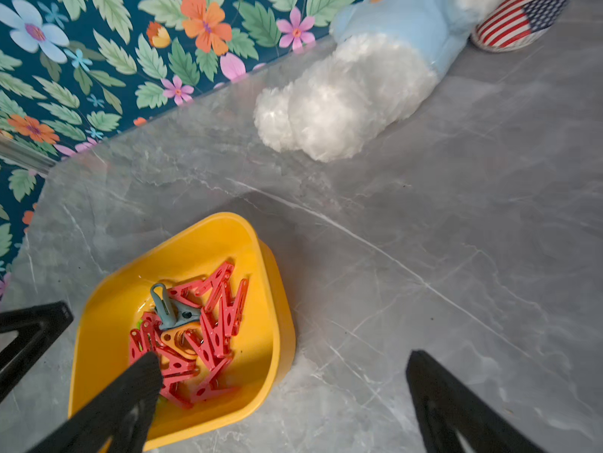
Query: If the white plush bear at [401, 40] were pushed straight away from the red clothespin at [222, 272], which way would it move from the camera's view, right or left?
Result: Right
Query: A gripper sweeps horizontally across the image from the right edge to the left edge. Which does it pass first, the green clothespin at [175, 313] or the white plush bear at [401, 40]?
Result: The white plush bear
